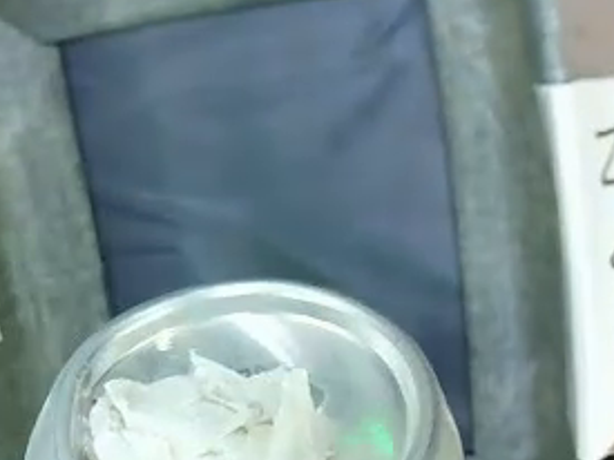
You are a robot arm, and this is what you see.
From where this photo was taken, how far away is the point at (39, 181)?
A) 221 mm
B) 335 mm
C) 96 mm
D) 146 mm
B) 335 mm
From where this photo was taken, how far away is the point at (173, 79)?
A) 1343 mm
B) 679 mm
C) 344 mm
C) 344 mm
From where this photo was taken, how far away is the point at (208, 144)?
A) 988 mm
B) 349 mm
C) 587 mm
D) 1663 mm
B) 349 mm
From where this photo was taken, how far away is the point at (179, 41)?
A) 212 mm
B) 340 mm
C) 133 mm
B) 340 mm
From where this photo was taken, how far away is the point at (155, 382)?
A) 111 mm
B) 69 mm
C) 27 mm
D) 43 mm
A) 111 mm
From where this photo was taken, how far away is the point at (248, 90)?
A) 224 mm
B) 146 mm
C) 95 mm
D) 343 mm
D) 343 mm
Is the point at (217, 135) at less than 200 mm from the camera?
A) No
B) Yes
A) No
